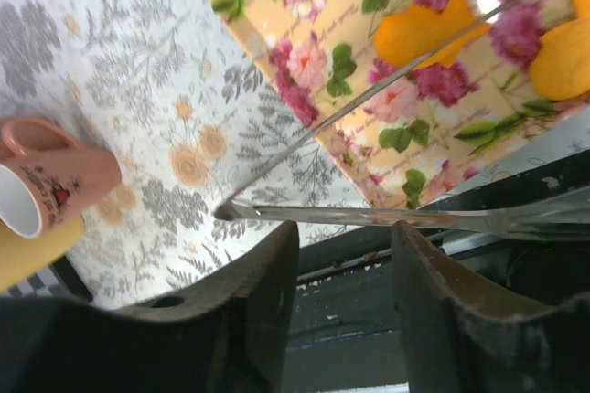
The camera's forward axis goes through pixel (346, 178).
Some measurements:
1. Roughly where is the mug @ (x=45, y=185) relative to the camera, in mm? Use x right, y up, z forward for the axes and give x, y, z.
(-251, -6, 326)
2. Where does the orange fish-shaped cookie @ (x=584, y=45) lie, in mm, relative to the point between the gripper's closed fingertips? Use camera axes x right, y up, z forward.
(122, 86, 51)
